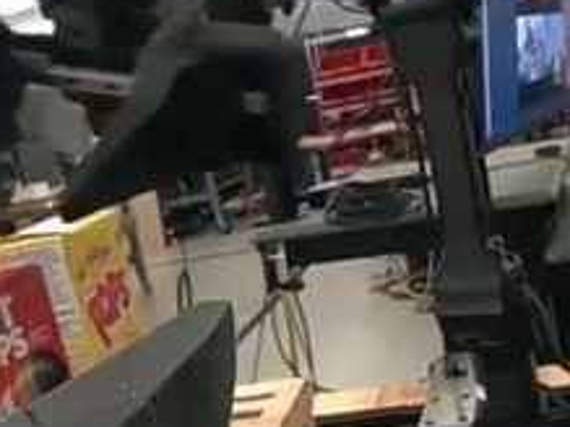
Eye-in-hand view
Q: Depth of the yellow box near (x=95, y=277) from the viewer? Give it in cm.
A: The estimated depth of the yellow box near (x=95, y=277) from the camera is 44.3 centimeters.
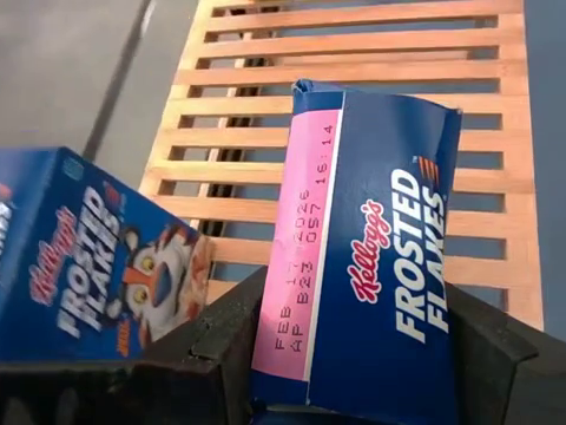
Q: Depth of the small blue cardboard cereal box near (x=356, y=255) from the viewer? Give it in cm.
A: The estimated depth of the small blue cardboard cereal box near (x=356, y=255) from the camera is 7.3 centimeters.
